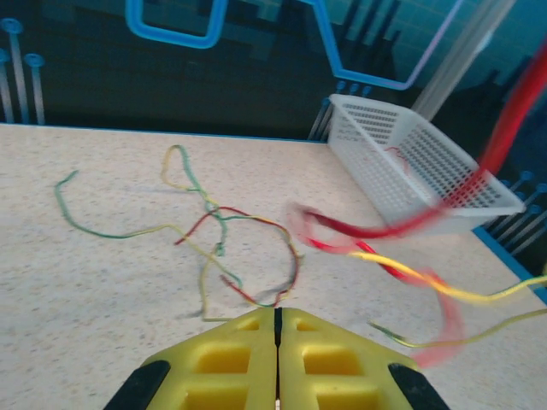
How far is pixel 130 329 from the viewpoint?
12.21 inches

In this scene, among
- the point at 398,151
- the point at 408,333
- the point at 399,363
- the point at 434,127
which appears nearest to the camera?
the point at 399,363

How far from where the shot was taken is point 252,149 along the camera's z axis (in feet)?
2.03

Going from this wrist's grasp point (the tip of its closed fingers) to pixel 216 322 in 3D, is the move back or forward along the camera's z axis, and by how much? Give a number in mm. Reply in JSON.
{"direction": "forward", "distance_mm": 252}

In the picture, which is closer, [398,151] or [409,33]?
[409,33]

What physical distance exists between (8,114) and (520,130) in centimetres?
88.1

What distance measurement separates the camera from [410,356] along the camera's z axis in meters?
0.39

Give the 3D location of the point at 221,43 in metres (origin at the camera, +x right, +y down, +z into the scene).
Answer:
(-0.082, -0.255, 0.523)

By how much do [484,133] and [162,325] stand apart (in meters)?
0.73

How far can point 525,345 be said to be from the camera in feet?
1.55

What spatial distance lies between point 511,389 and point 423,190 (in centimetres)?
40.7

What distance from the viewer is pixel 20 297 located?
29.8cm

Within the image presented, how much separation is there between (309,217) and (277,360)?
0.47m

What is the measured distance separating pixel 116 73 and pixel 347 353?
53.8 cm

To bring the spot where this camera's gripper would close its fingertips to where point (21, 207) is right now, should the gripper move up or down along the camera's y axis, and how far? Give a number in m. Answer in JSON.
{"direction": "up", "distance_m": 0.030}

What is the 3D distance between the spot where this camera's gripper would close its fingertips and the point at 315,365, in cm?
2.3

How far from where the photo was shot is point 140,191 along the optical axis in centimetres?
44.4

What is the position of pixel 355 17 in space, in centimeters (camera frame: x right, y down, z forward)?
(14.5, -33.2, 58.5)

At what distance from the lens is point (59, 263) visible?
0.33m

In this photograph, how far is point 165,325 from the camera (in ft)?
1.06

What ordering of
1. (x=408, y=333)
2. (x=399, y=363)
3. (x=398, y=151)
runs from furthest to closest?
(x=398, y=151) → (x=408, y=333) → (x=399, y=363)

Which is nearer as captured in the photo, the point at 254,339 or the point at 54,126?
the point at 254,339

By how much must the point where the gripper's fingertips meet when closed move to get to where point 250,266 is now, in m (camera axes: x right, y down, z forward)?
(-0.029, 0.043, 0.321)

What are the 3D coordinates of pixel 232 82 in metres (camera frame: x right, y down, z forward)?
(-0.071, -0.212, 0.578)

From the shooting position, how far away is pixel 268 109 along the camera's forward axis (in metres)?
0.65

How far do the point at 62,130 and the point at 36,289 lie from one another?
27.2 cm

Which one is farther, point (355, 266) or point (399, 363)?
point (355, 266)
